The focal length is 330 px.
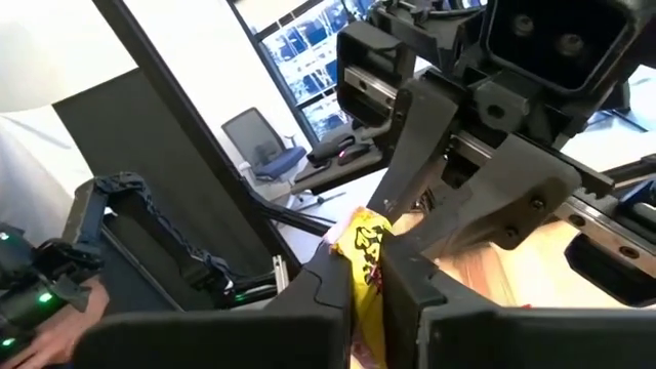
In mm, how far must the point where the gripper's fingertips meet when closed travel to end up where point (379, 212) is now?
23

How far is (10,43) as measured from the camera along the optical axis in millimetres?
1713

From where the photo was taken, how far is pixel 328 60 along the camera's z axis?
3494 millimetres

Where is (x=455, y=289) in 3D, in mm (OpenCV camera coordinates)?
(24, 21, 66)

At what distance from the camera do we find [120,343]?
35mm

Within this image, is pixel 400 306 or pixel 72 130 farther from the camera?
pixel 72 130

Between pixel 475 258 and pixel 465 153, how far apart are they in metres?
0.501

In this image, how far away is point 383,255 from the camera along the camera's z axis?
0.276ft

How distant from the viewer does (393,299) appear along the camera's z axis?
76 mm

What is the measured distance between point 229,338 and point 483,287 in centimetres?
57.2

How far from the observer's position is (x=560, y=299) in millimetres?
449

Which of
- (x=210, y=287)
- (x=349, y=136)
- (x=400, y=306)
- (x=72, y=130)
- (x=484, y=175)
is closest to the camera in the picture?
(x=400, y=306)

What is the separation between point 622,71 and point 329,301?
0.138 metres

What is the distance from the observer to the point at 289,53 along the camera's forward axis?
3.469 meters

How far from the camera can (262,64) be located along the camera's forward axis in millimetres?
3457

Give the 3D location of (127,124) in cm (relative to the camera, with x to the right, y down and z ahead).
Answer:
(-107.2, -31.2, 170.9)

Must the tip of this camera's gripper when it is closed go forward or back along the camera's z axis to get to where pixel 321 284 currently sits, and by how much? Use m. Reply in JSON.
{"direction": "back", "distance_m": 0.042}

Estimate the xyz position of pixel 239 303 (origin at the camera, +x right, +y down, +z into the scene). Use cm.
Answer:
(-24.1, 30.2, 83.9)

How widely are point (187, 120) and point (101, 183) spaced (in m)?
0.203

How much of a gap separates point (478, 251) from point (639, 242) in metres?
0.505

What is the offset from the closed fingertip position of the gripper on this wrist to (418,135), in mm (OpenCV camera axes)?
(25, -39, 32)

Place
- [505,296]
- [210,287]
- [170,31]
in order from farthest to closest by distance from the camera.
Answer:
[170,31], [210,287], [505,296]

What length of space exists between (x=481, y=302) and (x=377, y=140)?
1044 mm

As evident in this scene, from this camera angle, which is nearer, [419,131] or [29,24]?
[419,131]

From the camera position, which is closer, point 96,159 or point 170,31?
point 96,159

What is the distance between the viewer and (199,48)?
316.9 cm

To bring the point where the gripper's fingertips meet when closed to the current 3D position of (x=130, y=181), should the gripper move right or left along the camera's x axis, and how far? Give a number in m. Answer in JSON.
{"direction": "left", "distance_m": 0.353}
